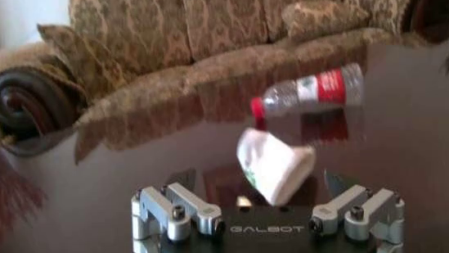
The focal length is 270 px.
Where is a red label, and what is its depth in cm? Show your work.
Position in the image: (330, 82)
Edges: (317, 88), (345, 86)
Size in the image = √((345 - 317)² + (88 - 86)²) = 28 px
Actual size ≈ 5.3 cm
Distance from the camera = focal length · actual size / size in the image = 270 · 5.3 / 28 = 51.1 cm
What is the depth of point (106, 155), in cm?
58.5
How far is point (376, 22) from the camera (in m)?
1.45
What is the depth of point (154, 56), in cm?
174.0
